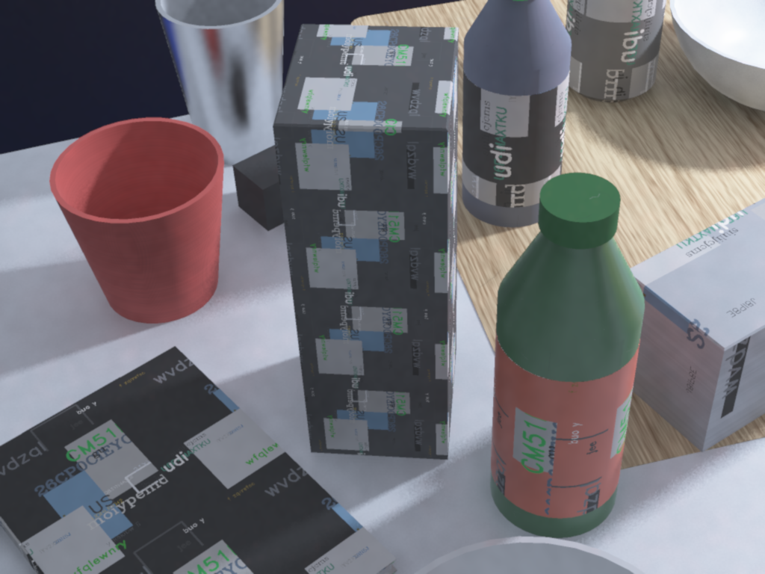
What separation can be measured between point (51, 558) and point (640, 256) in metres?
0.35

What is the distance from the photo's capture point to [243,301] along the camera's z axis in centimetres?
67.6

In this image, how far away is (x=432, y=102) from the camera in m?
0.47

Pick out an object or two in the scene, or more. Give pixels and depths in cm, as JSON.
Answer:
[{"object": "cup", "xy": [139, 184], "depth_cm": 68.3}, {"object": "bottle", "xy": [565, 364], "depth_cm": 47.6}]

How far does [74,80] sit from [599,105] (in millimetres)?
554

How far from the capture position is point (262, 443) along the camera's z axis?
58.8 centimetres

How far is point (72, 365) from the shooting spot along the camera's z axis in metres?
0.64

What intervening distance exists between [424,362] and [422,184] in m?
0.10

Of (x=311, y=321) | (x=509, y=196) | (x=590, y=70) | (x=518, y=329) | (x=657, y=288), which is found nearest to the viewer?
(x=518, y=329)

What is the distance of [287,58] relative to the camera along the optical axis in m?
1.20

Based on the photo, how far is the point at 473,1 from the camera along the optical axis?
90.6cm

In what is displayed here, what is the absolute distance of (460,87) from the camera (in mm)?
823

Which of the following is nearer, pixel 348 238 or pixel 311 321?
pixel 348 238

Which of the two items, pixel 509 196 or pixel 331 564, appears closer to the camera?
pixel 331 564

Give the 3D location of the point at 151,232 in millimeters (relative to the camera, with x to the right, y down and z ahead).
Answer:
(-115, -27, 608)

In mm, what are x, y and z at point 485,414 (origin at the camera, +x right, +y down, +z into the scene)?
(52, 63, 609)

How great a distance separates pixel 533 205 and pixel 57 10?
577 millimetres

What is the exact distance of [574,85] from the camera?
80.3cm
